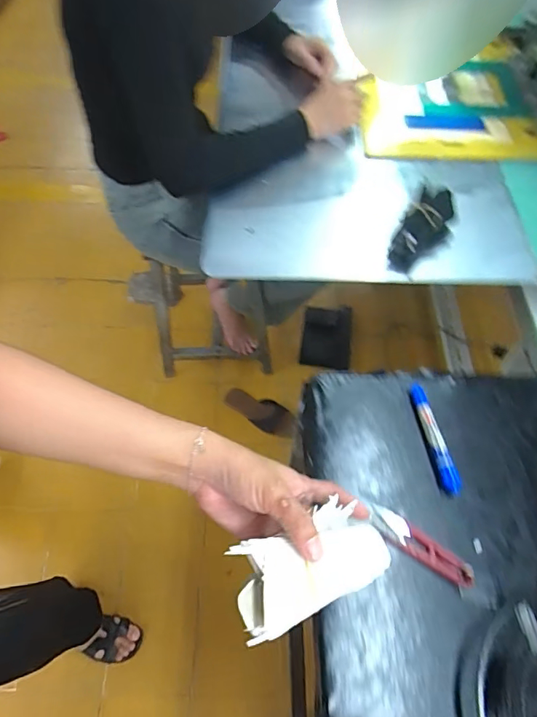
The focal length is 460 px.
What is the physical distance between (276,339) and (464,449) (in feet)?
3.025

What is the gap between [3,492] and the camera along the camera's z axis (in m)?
1.213

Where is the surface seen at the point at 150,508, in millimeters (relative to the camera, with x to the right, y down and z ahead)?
(-319, 406, 1252)

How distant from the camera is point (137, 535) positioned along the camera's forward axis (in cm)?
122.5

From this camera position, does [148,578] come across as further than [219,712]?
Yes

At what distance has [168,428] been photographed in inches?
14.12

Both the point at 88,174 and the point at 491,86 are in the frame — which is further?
the point at 88,174

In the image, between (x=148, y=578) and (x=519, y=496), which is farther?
(x=148, y=578)

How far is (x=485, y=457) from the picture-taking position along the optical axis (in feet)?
1.867

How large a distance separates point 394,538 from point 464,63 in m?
0.887

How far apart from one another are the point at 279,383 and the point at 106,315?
2.069ft

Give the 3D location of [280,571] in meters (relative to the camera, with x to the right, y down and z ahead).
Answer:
(0.008, 0.151, 0.326)

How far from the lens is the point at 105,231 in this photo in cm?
173.0

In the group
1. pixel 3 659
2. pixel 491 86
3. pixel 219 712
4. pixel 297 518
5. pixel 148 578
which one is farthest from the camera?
pixel 148 578

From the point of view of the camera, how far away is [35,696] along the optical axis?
101.8 centimetres

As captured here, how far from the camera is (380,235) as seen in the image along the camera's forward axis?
0.783 m

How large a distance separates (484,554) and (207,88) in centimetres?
81.9

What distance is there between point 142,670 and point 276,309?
918 mm

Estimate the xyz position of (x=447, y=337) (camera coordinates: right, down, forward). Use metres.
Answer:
(0.585, -0.068, 1.505)

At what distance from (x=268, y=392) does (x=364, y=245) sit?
0.719 m

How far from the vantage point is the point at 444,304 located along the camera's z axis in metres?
1.445

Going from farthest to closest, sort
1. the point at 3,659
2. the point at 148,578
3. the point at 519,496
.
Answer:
the point at 148,578 → the point at 3,659 → the point at 519,496

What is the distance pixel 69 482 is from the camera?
49.34 inches
